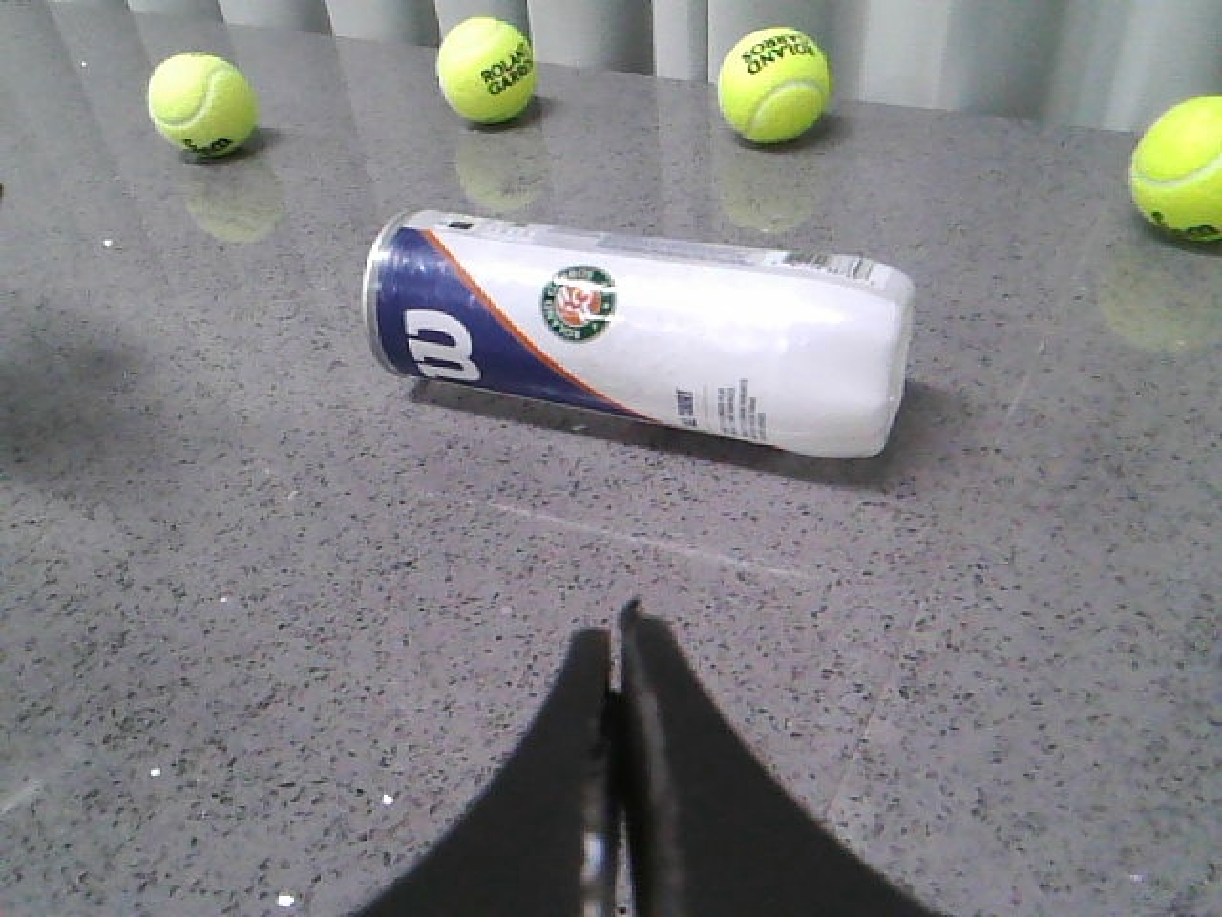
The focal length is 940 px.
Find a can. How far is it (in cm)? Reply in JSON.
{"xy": [757, 344], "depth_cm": 32.6}
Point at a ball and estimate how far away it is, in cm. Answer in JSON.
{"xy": [1177, 153], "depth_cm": 44.2}
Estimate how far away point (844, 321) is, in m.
0.320
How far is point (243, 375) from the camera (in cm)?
44.3
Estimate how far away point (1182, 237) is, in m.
0.464
